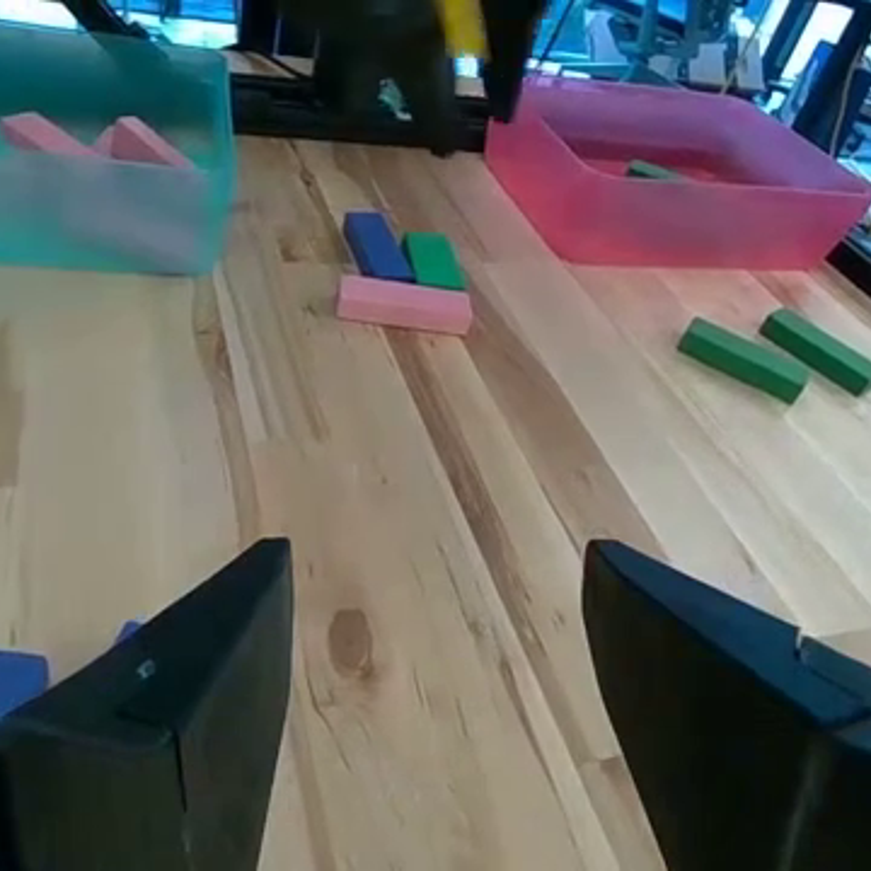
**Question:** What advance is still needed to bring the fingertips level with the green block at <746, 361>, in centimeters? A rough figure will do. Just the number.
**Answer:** 36

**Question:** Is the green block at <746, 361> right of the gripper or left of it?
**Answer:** right

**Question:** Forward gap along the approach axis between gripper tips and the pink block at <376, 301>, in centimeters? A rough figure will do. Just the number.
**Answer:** 34

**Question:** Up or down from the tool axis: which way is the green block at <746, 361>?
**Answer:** down

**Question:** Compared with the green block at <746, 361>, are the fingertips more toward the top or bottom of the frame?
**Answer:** bottom

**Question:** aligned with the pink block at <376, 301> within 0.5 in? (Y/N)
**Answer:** N

